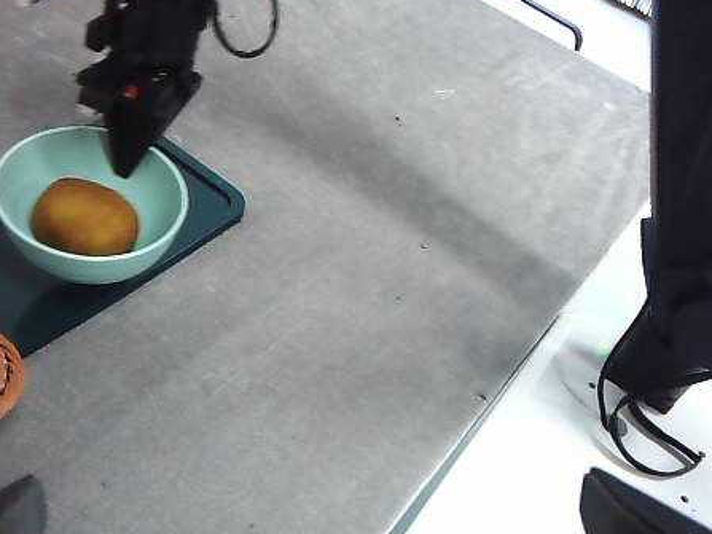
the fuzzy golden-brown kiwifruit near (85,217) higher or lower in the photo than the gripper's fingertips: higher
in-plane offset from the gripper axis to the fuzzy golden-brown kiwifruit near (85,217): 164mm to the left; 41mm down
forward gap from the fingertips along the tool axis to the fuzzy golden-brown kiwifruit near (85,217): 397mm
